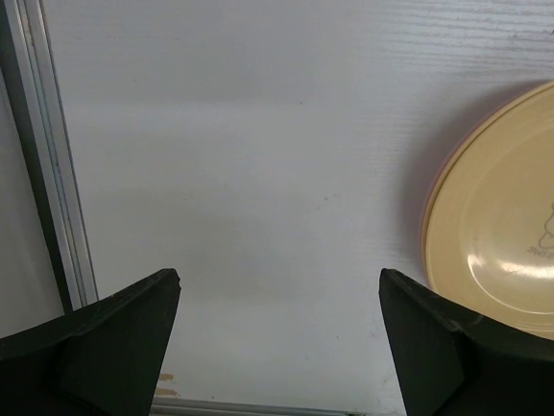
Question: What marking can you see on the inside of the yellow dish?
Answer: A small line drawing

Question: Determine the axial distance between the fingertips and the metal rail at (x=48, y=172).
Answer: About 0.172 meters along the axis.

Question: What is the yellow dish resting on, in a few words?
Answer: A white tabletop

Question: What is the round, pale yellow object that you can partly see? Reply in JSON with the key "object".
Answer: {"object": "plate"}

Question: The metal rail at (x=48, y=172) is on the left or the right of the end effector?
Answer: Left, that's it.

